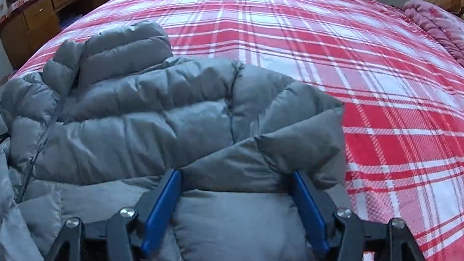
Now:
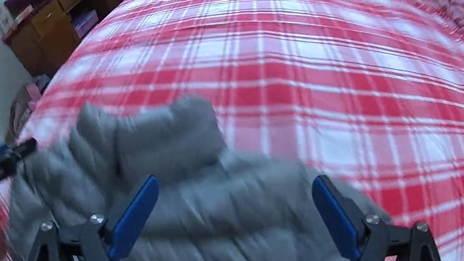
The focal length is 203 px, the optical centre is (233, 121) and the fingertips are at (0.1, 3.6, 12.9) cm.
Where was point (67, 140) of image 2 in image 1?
[40, 71]
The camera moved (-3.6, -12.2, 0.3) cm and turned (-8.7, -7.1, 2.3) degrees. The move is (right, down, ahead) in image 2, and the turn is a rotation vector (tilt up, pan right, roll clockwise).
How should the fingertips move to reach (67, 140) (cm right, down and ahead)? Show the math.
Same point in image 1: (40, 71)
Lens distortion: too large to triangulate
Depth ≈ 20.6 cm
Right of the camera ≈ -22.5 cm
Down from the camera ≈ 2.7 cm
From the fingertips = (right, down, depth) - fingertips = (-22.5, 2.7, 20.6) - (0.1, 3.6, 12.9) = (-22.6, -0.9, 7.7) cm
Is that point where the fingertips would close? no
